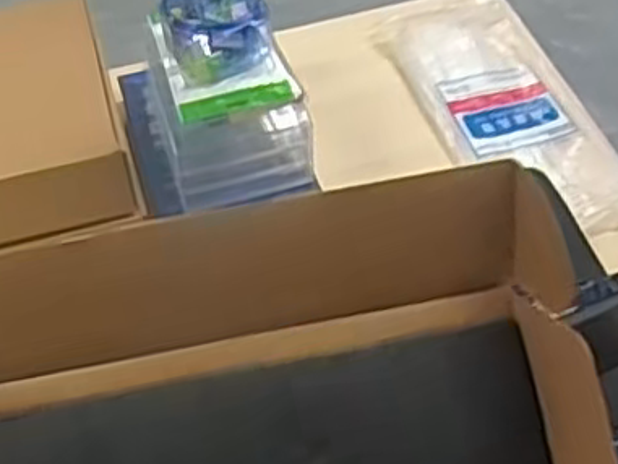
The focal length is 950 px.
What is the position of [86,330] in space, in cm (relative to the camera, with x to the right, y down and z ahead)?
(-13.6, 6.0, 57.4)

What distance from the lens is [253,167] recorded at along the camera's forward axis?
102.5 cm

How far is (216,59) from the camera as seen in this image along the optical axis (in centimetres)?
95.6

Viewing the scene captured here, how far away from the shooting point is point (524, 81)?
44.33 inches

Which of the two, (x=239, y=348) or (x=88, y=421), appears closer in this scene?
(x=88, y=421)

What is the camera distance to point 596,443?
47.3 cm

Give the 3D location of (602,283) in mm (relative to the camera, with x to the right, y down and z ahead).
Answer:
(271, 47, 904)

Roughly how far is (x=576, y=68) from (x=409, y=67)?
3.679 ft

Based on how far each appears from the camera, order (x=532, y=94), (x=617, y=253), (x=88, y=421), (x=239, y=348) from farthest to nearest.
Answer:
(x=532, y=94) > (x=617, y=253) > (x=239, y=348) > (x=88, y=421)

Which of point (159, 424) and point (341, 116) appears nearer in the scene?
point (159, 424)

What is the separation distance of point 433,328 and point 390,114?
2.042ft

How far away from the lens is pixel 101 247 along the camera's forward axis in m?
0.582

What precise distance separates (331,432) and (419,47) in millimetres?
705

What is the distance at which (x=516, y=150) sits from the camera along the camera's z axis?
1.055 meters

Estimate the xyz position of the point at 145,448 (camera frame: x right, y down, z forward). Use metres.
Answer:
(-0.094, 0.124, 0.537)

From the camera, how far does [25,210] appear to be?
1.136m

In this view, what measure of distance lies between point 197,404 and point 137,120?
0.564 m

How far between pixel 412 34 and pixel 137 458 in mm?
766

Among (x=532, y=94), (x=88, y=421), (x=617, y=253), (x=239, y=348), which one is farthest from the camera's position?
(x=532, y=94)

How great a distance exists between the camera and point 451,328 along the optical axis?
54.9cm

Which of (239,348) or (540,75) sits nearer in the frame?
(239,348)

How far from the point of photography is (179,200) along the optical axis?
39.55 inches

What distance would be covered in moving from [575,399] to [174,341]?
0.241 meters
